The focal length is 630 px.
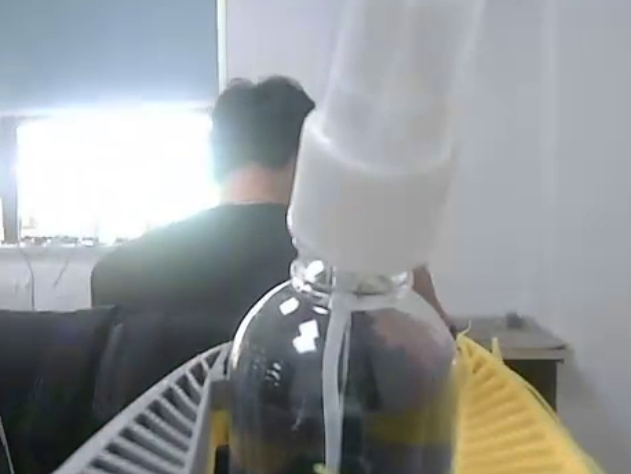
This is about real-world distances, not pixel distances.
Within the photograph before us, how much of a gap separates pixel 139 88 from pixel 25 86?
0.51 meters

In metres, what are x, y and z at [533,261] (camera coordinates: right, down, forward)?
(0.668, 0.074, 1.904)

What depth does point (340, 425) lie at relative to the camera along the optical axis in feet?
0.34

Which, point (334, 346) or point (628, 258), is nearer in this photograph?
point (334, 346)

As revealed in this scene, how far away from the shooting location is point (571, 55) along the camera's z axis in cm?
177.4

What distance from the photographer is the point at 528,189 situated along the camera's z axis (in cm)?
190.7

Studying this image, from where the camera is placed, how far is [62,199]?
2.71 metres

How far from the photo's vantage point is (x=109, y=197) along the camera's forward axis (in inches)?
105.35

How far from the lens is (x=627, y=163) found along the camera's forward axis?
60.09 inches

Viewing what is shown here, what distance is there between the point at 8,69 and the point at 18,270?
0.86m

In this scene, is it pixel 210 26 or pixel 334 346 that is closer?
pixel 334 346

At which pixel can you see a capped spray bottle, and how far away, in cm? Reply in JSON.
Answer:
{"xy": [340, 469], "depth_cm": 10.6}

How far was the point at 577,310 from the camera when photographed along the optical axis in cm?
175.1

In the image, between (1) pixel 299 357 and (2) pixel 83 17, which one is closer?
(1) pixel 299 357

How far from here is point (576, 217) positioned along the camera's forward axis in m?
1.75

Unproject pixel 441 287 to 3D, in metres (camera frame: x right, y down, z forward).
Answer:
(0.398, 0.159, 1.962)

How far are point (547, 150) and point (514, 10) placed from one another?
0.45 m

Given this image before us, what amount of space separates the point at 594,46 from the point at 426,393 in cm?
180.3
